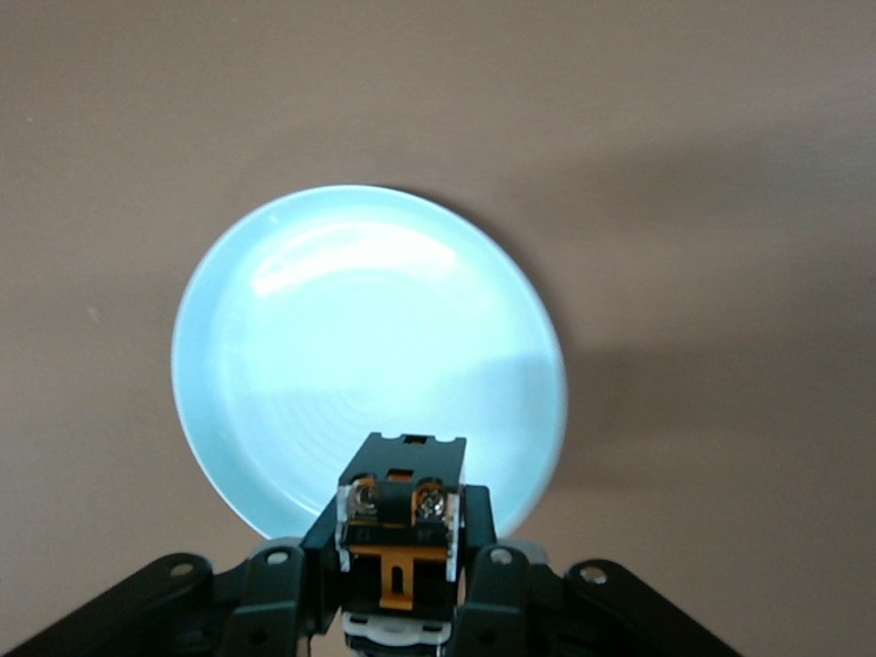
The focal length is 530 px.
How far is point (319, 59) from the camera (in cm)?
23.4
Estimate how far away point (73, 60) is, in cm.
25.5
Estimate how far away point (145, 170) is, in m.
0.259
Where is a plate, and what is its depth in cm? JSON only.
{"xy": [351, 311], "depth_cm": 24.7}
